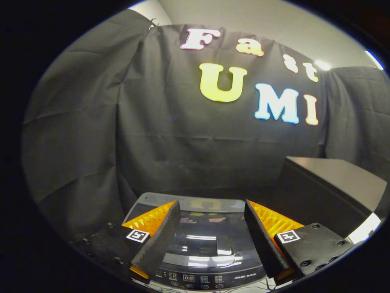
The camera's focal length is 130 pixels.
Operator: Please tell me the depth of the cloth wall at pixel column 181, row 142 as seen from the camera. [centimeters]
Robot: 81.6cm
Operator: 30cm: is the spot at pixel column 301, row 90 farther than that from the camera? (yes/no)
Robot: yes
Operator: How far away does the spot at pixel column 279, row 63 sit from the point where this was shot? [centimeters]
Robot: 71.4cm
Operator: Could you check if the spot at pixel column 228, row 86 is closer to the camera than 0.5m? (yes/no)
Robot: no
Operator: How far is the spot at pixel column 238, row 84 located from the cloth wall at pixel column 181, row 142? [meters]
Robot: 0.583m
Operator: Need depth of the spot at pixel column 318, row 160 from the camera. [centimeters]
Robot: 27.4cm
